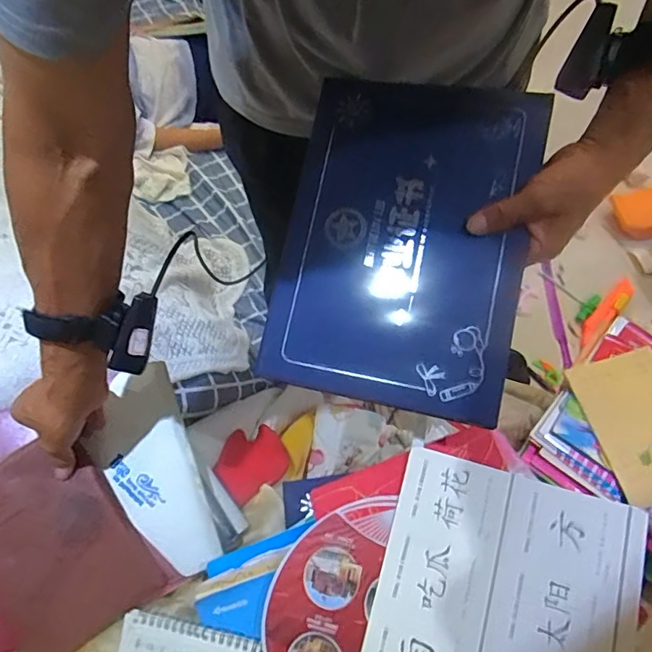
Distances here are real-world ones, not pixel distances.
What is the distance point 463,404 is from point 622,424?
33.3 centimetres

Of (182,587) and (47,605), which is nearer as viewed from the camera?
(47,605)

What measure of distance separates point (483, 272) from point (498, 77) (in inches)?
9.90

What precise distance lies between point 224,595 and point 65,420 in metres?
0.24

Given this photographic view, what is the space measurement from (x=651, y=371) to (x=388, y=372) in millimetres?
423

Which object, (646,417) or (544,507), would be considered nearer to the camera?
(544,507)

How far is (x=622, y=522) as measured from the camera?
489 millimetres

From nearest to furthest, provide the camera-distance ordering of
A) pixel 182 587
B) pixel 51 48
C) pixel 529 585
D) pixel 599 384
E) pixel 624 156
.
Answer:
pixel 51 48 → pixel 624 156 → pixel 529 585 → pixel 182 587 → pixel 599 384

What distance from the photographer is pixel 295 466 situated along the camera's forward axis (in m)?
0.90

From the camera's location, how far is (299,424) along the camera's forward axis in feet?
3.23

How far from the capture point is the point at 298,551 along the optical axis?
1.686ft

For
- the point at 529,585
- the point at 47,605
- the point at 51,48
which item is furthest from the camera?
the point at 47,605

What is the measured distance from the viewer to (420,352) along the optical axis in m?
0.47

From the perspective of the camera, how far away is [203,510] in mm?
621

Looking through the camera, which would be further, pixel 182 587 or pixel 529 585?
pixel 182 587

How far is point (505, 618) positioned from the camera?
476mm

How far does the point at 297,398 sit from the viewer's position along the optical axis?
1026mm

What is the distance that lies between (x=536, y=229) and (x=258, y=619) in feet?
1.52

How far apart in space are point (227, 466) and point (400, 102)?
0.57 metres

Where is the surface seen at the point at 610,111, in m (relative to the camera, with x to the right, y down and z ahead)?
(0.238, -0.180, 0.429)

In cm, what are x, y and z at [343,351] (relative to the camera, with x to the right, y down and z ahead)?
(1.7, 2.4, 48.7)

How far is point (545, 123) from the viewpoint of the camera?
482 millimetres

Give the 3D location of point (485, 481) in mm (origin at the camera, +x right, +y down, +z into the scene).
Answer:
(161, 156, 515)
